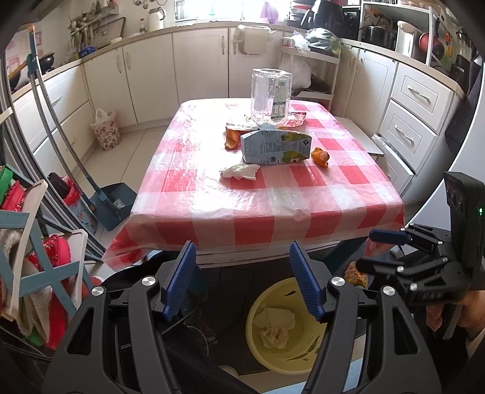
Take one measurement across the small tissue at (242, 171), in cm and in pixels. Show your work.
True size: about 5.7 cm
Edge pixels: (220, 171), (256, 172)
Apparent size = sqrt((256 - 220)^2 + (172 - 171)^2) = 36 px
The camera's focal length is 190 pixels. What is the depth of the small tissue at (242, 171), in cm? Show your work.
Distance = focal length * true size / apparent size = 190 * 5.7 / 36 = 30.1 cm
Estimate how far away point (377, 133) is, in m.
0.79
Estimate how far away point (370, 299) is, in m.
0.07
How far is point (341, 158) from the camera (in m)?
0.36
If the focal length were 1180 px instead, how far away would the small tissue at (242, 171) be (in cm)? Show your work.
Distance = focal length * true size / apparent size = 1180 * 5.7 / 36 = 186.8 cm
